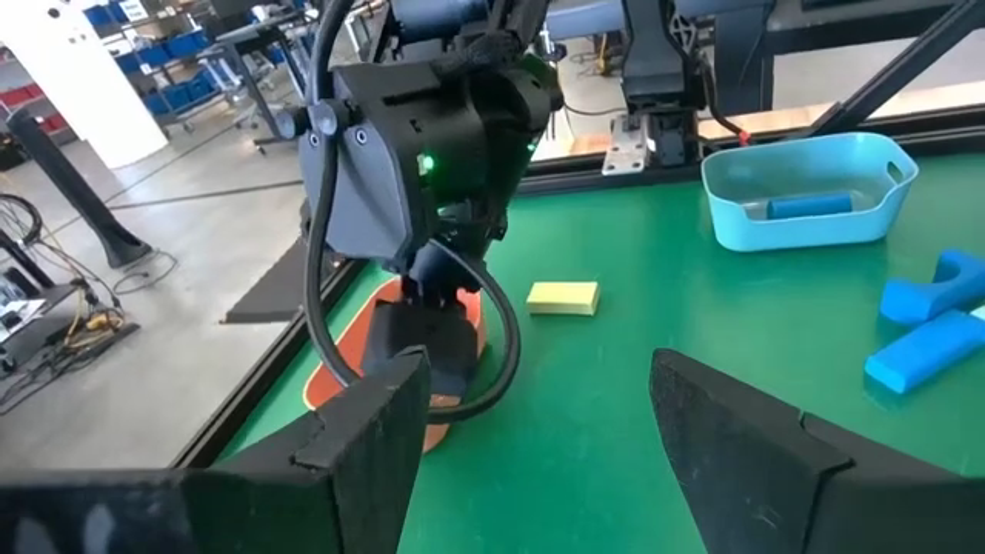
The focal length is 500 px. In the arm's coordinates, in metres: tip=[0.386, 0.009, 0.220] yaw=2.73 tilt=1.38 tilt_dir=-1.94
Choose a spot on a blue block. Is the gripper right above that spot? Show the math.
Blue block: pixel (945, 339)
Where the gripper would land: below the picture
Error right in the picture ~ 0.242 m
Error up in the picture ~ 0.163 m
Picture right, in the arm's axes = (cos(yaw), sin(yaw)) = (cos(2.73), sin(2.73)) = (-0.916, 0.400)
Picture up, in the arm's axes = (-sin(yaw), cos(yaw)) = (-0.400, -0.916)
Move = error right * picture right + error up * picture up = 0.242 * (-0.916, 0.400) + 0.163 * (-0.400, -0.916) = (-0.287, -0.053) m
Goal = tip + move = (0.386, 0.009) + (-0.287, -0.053) = (0.099, -0.044) m
Length of the move = sqrt((-0.287)**2 + (-0.053)**2) = 0.292 m
Lined up (within 0.02 m)? 0.292 >= 0.02, so no
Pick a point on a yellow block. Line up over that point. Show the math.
Yellow block: pixel (556, 297)
Where the gripper would land: below the picture
Error right in the picture ~ 0.005 m
Error up in the picture ~ 0.294 m
Picture right, in the arm's axes = (cos(yaw), sin(yaw)) = (cos(2.73), sin(2.73)) = (-0.916, 0.400)
Picture up, in the arm's axes = (-sin(yaw), cos(yaw)) = (-0.400, -0.916)
Move = error right * picture right + error up * picture up = 0.005 * (-0.916, 0.400) + 0.294 * (-0.400, -0.916) = (-0.122, -0.267) m
Goal = tip + move = (0.386, 0.009) + (-0.122, -0.267) = (0.264, -0.258) m
Length of the move = sqrt((-0.122)**2 + (-0.267)**2) = 0.294 m
Lined up before the move (within 0.02 m)? 0.294 >= 0.02, so no
